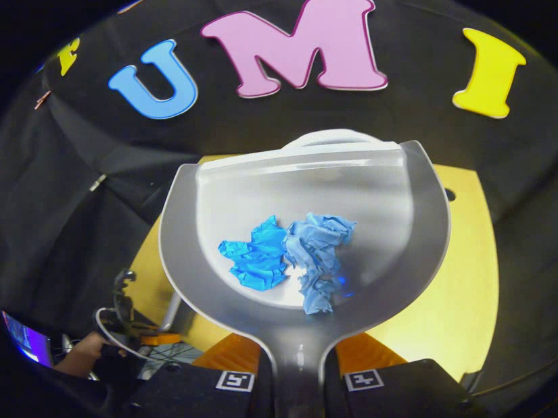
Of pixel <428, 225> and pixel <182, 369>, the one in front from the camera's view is pixel <182, 369>.
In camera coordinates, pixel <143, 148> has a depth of 33 inches.
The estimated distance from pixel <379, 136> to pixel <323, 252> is 21 inches.
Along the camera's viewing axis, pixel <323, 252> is 6 inches out.
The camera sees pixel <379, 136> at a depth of 21 inches.
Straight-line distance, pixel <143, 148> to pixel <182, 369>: 41 inches.
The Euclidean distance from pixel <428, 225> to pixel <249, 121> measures 24 inches.
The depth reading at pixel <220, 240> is 7 inches.
